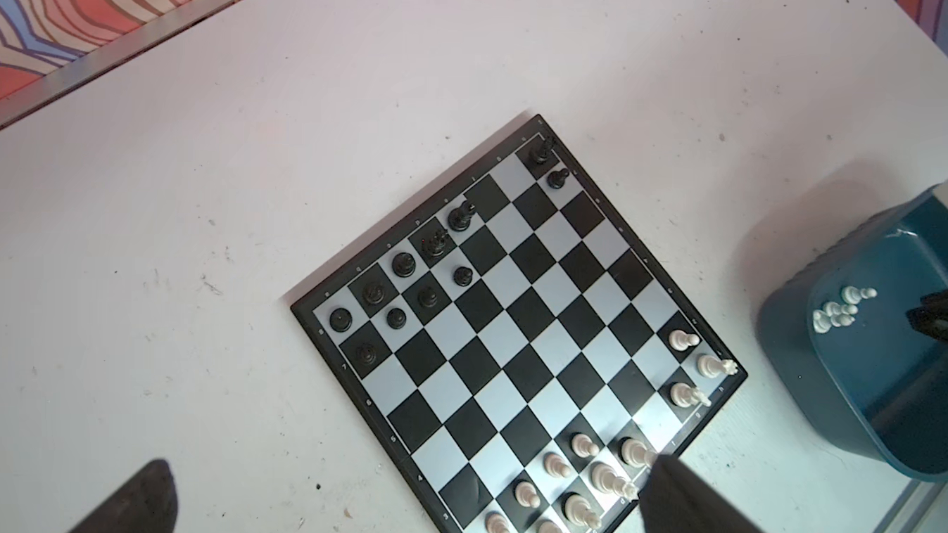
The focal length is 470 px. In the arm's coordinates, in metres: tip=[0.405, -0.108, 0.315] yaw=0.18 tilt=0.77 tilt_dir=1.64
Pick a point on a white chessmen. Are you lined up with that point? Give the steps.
White chessmen: pixel (582, 444)
Going straight down, the gripper lands at: (360, 408)
Offset right in the image ≈ 0.174 m
Offset up in the image ≈ -0.027 m
Image right, in the arm's axes = (cos(yaw), sin(yaw)) = (cos(0.18), sin(0.18)) = (0.984, 0.179)
Image up, in the arm's axes = (-sin(yaw), cos(yaw)) = (-0.179, 0.984)
Move = offset right · image right + offset up · image up = 0.174 · (0.984, 0.179) + (-0.027) · (-0.179, 0.984) = (0.176, 0.005) m
Target = tip + move = (0.405, -0.108) + (0.176, 0.005) = (0.581, -0.103) m
Distance to move = √(0.176² + 0.005²) = 0.176 m
Lined up (within 0.02 m)? 0.176 ≥ 0.02, so no
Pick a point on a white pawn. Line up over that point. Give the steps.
White pawn: pixel (497, 525)
Going straight down, the gripper lands at: (360, 408)
Offset right in the image ≈ 0.101 m
Offset up in the image ≈ -0.076 m
Image right, in the arm's axes = (cos(yaw), sin(yaw)) = (cos(0.18), sin(0.18)) = (0.984, 0.179)
Image up, in the arm's axes = (-sin(yaw), cos(yaw)) = (-0.179, 0.984)
Move = offset right · image right + offset up · image up = 0.101 · (0.984, 0.179) + (-0.076) · (-0.179, 0.984) = (0.113, -0.057) m
Target = tip + move = (0.405, -0.108) + (0.113, -0.057) = (0.518, -0.165) m
Distance to move = √(0.113² + (-0.057)²) = 0.127 m
Lined up already (within 0.02 m)? 0.127 ≥ 0.02, so no
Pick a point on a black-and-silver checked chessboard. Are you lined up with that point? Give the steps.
Black-and-silver checked chessboard: pixel (535, 358)
Going straight down, the gripper lands at: (360, 408)
Offset right in the image ≈ 0.143 m
Offset up in the image ≈ 0.034 m
Image right, in the arm's axes = (cos(yaw), sin(yaw)) = (cos(0.18), sin(0.18)) = (0.984, 0.179)
Image up, in the arm's axes = (-sin(yaw), cos(yaw)) = (-0.179, 0.984)
Move = offset right · image right + offset up · image up = 0.143 · (0.984, 0.179) + 0.034 · (-0.179, 0.984) = (0.135, 0.059) m
Target = tip + move = (0.405, -0.108) + (0.135, 0.059) = (0.540, -0.049) m
Distance to move = √(0.135² + 0.059²) = 0.147 m
Lined up (within 0.02 m)? 0.147 ≥ 0.02, so no
